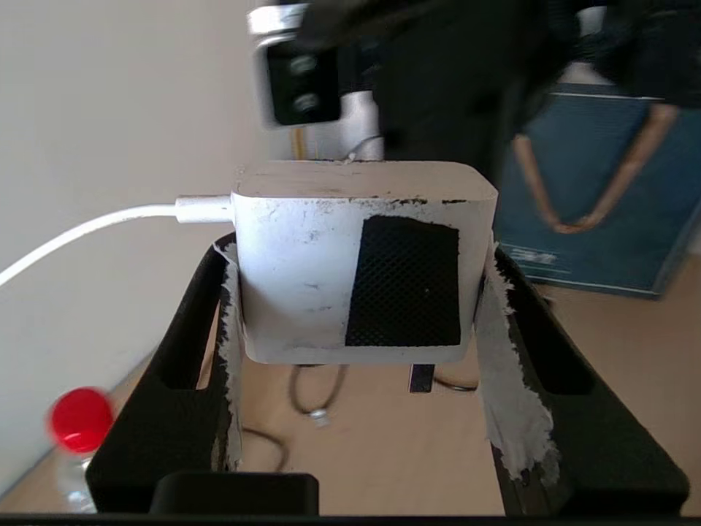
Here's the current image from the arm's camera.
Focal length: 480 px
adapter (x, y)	(x=300, y=270)
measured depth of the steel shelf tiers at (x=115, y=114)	steel shelf tiers not found
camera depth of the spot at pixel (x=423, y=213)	10.8 cm
